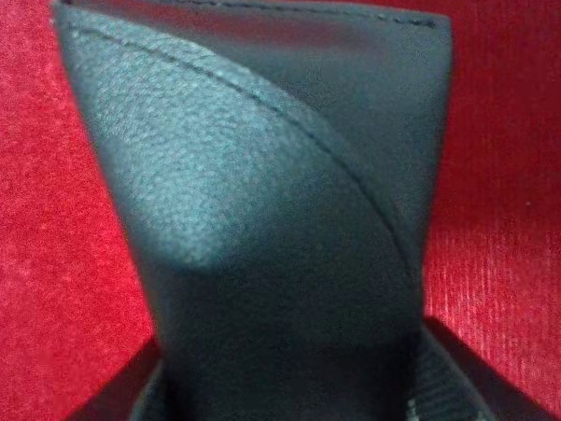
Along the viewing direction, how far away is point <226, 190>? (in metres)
The estimated depth of point <226, 190> from the camera is 0.089 m.

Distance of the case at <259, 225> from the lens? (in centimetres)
Seen from the camera, the case at <259, 225> lies at a depth of 9.0 cm.

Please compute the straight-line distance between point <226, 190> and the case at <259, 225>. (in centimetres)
distance from point <226, 190> to the case at <259, 225> is roughly 0.8 cm

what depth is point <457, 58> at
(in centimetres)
Point <457, 58> has a depth from the camera of 16.7 cm.

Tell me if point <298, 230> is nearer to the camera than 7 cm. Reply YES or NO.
NO

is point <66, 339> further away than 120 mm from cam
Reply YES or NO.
YES

